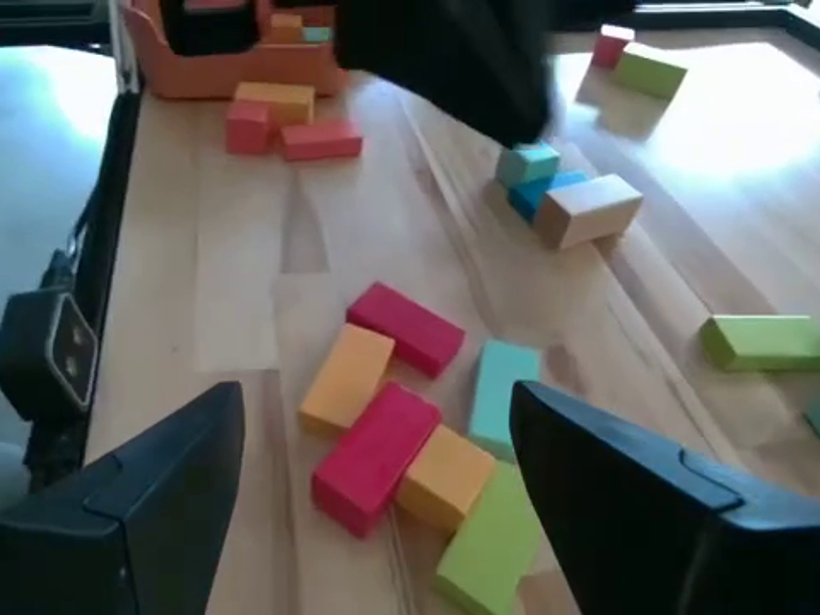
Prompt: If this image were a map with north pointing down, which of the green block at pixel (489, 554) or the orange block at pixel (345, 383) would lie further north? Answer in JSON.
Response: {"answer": "the green block"}

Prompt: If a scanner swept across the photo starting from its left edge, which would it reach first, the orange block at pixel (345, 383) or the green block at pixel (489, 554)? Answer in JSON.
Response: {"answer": "the orange block"}

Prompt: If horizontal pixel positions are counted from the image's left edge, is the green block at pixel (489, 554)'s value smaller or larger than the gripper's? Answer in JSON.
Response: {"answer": "larger"}

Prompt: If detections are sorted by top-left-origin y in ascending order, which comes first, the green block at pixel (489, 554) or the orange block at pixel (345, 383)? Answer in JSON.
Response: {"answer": "the orange block"}

